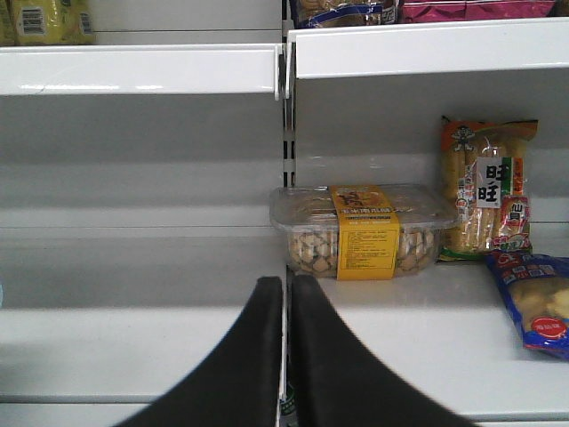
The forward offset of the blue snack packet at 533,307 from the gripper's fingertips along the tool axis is 28.7 centimeters.
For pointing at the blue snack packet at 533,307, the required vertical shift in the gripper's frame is down.
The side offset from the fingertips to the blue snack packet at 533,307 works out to 26.4 centimeters right.
